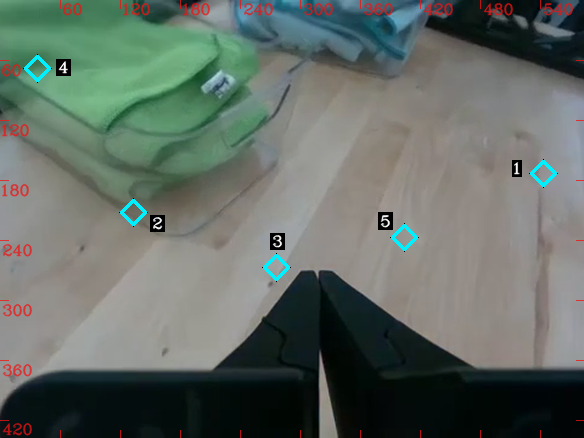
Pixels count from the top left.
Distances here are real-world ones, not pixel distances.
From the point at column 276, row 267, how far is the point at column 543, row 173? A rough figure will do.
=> 317 mm.
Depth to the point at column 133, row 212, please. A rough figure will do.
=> 301 mm.
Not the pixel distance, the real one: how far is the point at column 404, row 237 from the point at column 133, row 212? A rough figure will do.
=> 218 mm.
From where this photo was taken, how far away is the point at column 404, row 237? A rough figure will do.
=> 327 mm.
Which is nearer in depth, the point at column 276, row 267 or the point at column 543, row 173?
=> The point at column 276, row 267.
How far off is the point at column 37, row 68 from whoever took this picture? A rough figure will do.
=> 299 mm.
